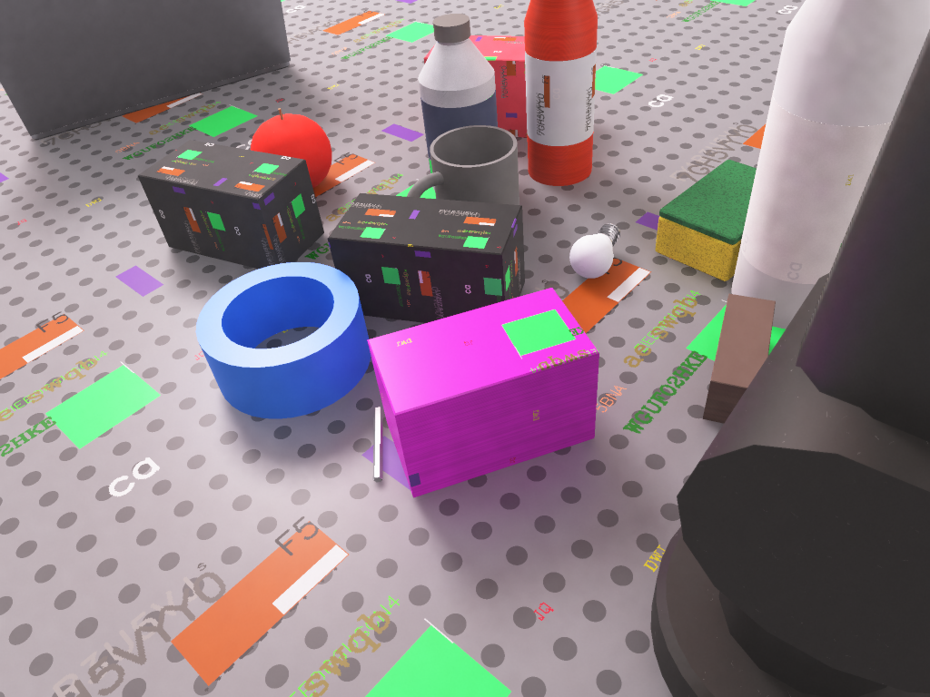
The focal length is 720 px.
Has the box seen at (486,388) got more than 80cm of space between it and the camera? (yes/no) no
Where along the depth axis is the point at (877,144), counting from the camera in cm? That's 40.5cm.
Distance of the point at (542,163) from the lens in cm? Roughly 65.4cm.
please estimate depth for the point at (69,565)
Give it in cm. 40.8cm or so.
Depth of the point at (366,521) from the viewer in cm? The depth is 41.3cm.
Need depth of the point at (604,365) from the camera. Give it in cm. It's 48.9cm away.
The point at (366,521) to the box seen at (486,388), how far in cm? That's roughly 10.8cm.
